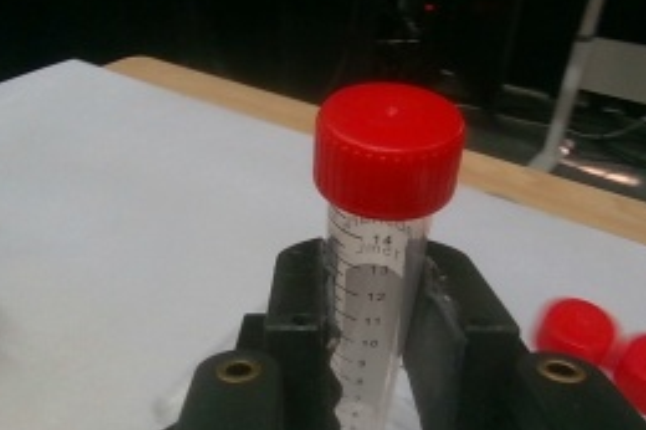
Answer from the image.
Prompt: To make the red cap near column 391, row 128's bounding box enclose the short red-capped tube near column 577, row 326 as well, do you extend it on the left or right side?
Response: Right

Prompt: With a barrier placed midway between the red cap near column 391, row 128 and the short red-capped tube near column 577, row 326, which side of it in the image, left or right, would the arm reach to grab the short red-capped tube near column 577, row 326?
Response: Right

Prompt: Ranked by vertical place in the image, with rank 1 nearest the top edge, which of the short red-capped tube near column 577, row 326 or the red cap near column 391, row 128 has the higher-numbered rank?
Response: The short red-capped tube

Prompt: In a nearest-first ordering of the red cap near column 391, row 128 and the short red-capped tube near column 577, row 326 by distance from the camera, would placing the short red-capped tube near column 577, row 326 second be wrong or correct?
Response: Correct

